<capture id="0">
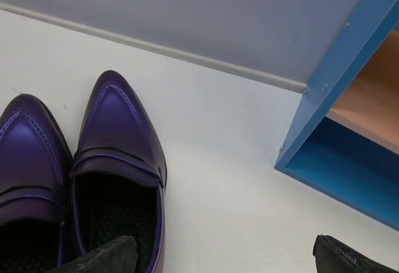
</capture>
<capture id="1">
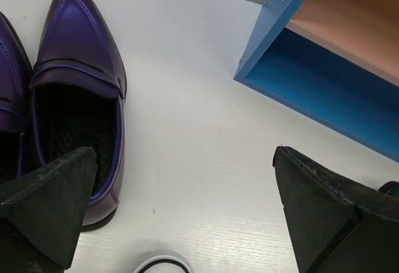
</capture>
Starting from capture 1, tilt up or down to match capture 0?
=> Up.
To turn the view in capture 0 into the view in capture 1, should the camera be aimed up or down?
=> Down.
